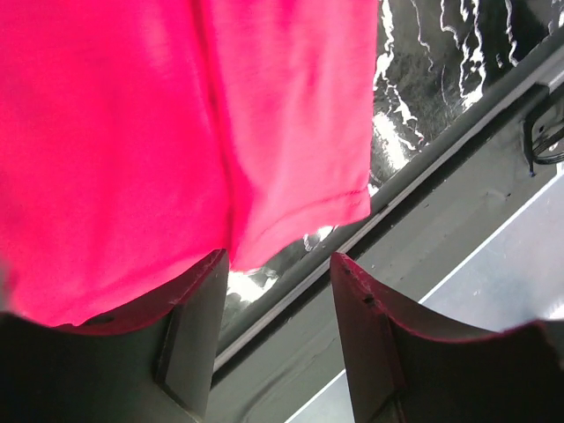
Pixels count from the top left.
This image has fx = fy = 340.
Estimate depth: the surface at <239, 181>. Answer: 0.19 m.
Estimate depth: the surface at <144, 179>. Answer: 0.17 m.
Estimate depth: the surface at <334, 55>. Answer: 0.18 m.
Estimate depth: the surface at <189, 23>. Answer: 0.15 m.
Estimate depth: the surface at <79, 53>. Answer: 0.14 m.
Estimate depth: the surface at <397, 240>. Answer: 0.29 m.
